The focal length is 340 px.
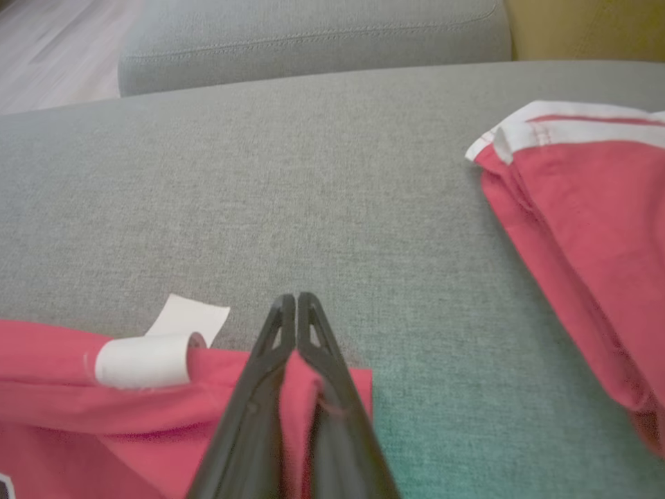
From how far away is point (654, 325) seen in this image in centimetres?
10.9

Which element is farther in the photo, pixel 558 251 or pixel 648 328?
pixel 558 251

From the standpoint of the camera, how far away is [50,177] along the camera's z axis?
9.04 inches

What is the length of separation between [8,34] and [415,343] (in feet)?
8.345

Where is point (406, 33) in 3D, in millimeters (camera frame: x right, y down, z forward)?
(88, -261, 443)

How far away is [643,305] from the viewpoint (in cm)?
11.2

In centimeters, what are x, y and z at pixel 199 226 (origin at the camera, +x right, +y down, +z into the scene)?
(-7.6, -1.3, 18.9)

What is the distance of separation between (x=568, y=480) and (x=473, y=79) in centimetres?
27.3

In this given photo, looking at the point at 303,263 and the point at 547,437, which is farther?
the point at 303,263

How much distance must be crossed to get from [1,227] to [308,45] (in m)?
0.393

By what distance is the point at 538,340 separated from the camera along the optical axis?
14.8 cm

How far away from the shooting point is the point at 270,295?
161mm

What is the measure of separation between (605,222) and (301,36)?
42.8 centimetres

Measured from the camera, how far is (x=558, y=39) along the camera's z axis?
0.421m

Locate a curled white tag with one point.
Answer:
(143, 360)

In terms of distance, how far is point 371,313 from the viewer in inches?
6.13

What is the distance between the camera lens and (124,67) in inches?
19.00

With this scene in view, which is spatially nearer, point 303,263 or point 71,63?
point 303,263
